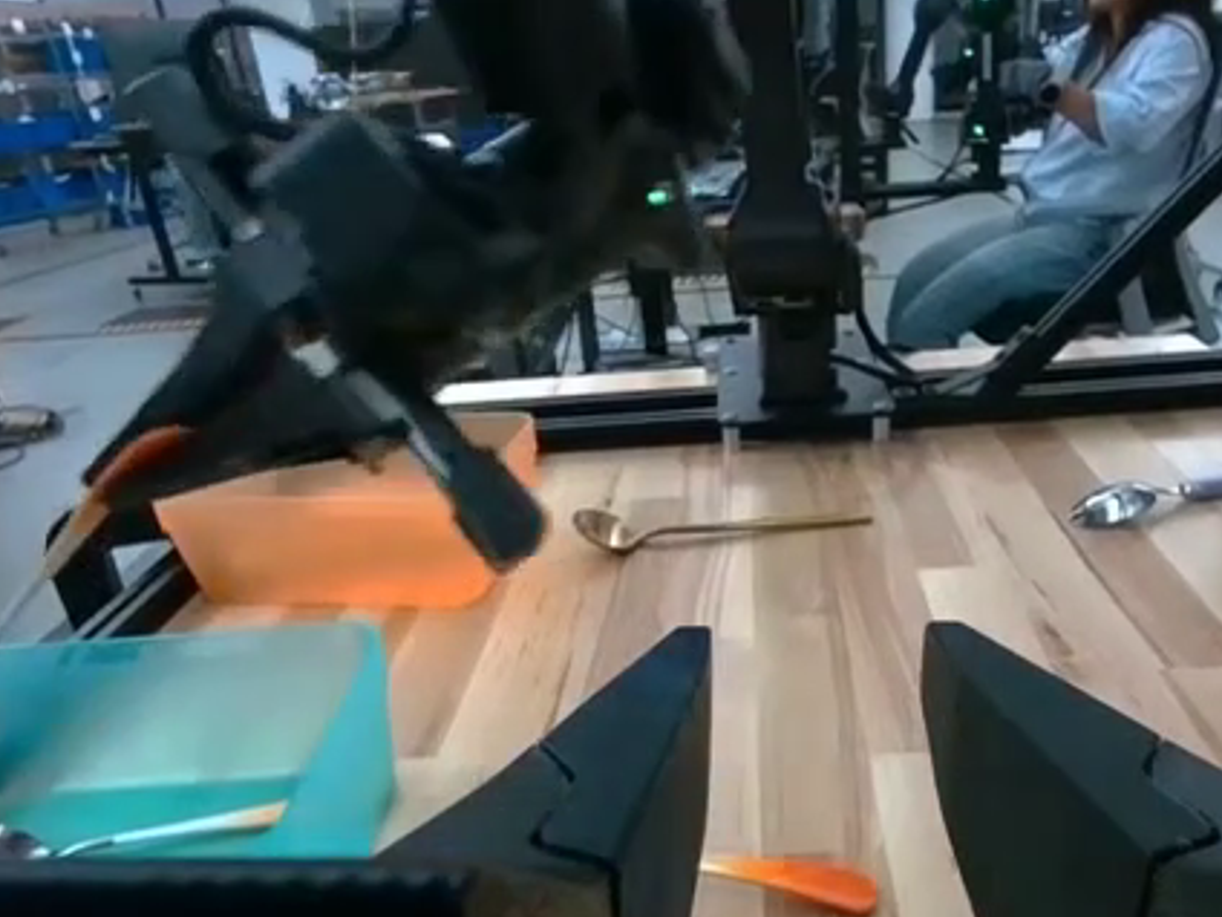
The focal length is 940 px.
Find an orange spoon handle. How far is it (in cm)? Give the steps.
Location: (825, 883)
Opposite edges: (730, 856), (874, 899)
Size in pixels = sqrt((874 - 730)^2 + (899 - 856)^2) = 150 px
Real size ≈ 5.1 cm
Distance from the camera = focal length * real size / size in pixels = 940 * 5.1 / 150 = 32.0 cm
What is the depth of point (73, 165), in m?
4.87
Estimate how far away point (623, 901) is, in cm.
5.8
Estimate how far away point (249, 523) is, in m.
0.49
